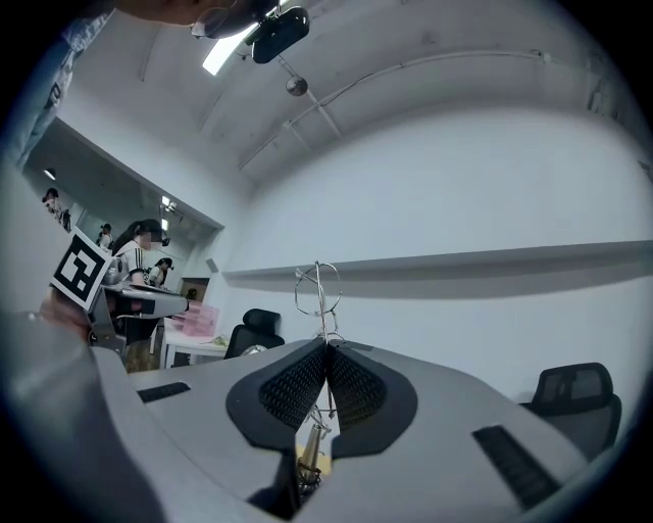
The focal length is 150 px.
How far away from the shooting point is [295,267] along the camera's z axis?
1.00m

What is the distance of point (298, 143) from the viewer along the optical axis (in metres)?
1.67

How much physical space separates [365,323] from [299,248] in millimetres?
629

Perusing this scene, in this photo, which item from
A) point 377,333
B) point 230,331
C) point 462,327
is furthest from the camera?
point 230,331

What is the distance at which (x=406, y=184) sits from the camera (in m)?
0.76

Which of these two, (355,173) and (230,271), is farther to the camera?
(230,271)

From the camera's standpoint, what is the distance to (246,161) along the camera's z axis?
76.36 inches

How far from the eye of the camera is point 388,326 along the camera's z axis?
67.7 cm

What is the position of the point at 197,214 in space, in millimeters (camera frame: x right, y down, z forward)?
(-1778, -675, 1682)

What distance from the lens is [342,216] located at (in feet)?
3.06

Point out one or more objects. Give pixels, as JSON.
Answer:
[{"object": "glasses", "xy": [317, 289]}]

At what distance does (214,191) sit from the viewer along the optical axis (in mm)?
1793

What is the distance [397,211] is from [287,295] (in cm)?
93.5

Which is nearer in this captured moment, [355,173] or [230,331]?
[355,173]

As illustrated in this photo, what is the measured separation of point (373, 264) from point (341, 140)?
5.011 ft

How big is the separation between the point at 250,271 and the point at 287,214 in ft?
2.08

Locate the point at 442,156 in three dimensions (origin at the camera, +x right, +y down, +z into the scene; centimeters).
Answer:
(68.5, -63.8, 68.5)

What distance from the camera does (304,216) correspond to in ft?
3.81
